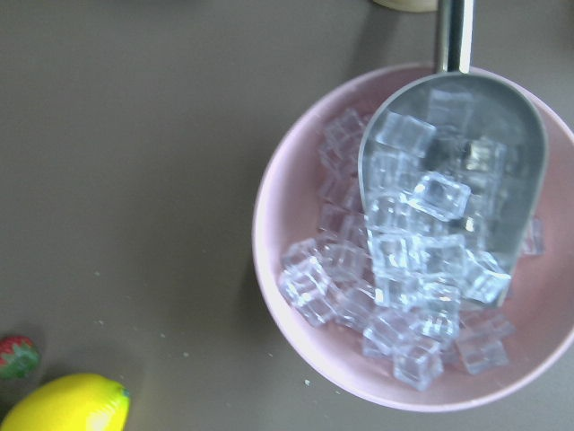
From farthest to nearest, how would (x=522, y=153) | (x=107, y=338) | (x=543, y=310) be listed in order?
(x=107, y=338)
(x=543, y=310)
(x=522, y=153)

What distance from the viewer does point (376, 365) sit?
0.270 meters

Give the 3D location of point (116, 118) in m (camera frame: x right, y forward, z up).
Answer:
(-0.142, 0.343, 0.079)

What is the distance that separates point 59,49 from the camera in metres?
0.346

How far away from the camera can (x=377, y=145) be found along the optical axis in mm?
245

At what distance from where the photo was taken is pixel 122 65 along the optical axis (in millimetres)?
345

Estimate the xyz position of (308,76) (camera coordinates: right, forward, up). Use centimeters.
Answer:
(1.6, 34.1, 11.3)

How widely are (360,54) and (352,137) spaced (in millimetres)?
107

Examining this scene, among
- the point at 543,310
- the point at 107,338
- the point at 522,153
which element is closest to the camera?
the point at 522,153

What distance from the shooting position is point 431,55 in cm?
33.9

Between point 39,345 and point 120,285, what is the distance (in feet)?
0.268

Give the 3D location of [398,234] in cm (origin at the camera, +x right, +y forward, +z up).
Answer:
(6.6, 24.7, -1.2)

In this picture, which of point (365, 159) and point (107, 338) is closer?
point (365, 159)

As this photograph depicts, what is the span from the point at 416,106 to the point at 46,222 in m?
0.298

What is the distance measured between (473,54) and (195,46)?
229 millimetres

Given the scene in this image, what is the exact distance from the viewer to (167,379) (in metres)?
0.332

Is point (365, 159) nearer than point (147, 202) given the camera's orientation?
Yes

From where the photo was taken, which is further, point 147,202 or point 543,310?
point 147,202

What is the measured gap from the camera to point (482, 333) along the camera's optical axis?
0.838 ft

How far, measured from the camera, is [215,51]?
0.344 m

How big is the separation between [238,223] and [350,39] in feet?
0.579

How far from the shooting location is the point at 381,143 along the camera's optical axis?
0.803ft

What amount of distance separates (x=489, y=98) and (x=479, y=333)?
0.141 meters
